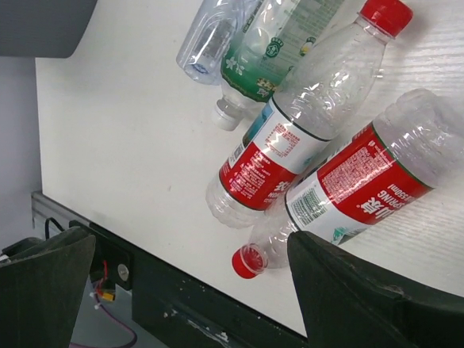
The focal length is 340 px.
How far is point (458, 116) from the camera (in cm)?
24.3
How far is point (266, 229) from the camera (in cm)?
30.8
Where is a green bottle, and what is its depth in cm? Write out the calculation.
Location: (285, 25)
Opposite edges: (238, 31), (290, 69)
Size in pixels = √((290 − 238)² + (69 − 31)²) = 64 px
Actual size ≈ 5.4 cm
Depth = focal length × actual size / size in pixels = 340 × 5.4 / 64 = 28.7 cm
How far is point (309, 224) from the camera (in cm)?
26.8
